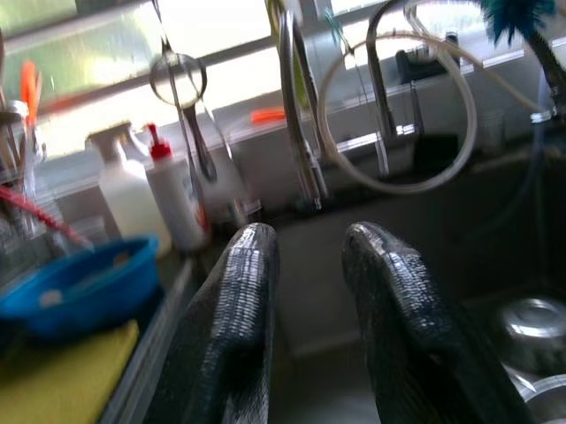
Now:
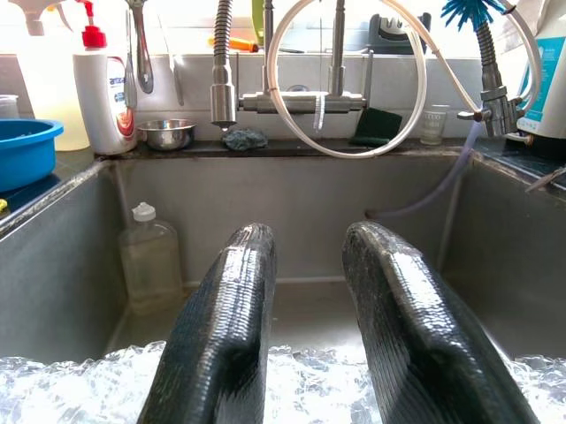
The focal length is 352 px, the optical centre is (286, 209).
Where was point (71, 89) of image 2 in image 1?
[148, 200]
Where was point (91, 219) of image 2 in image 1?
hidden
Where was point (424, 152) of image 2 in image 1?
[493, 162]
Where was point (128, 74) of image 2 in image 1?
[191, 171]
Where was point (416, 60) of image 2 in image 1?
[454, 79]
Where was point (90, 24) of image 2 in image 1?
[156, 142]
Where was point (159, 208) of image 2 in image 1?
hidden
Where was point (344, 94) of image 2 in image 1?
[398, 132]
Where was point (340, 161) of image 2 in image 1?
[410, 195]
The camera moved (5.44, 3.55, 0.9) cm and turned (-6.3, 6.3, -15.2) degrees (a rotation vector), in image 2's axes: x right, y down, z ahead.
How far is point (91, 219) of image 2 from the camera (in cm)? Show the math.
Match in image 1: hidden, so can't triangulate
Depth ≈ 42.5 cm
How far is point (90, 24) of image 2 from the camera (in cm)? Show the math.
Match in image 1: (156, 142)
Lens distortion: small
Without the rotation = (156, 142) rotated by (6.3, -6.3, 15.2) degrees = (135, 57)
Disparity in x = 135 − 90 = 45 px
Pixels from centre = 135 − 286 = -151 px
Depth = (focal length × move right − pixels from centre × move ahead) / disparity = (352 × 5.44 − (-151) × 0.9) / 45 = (1914.88 − (-135.9)) / 45 = 2050.78 / 45 = 45.6 cm
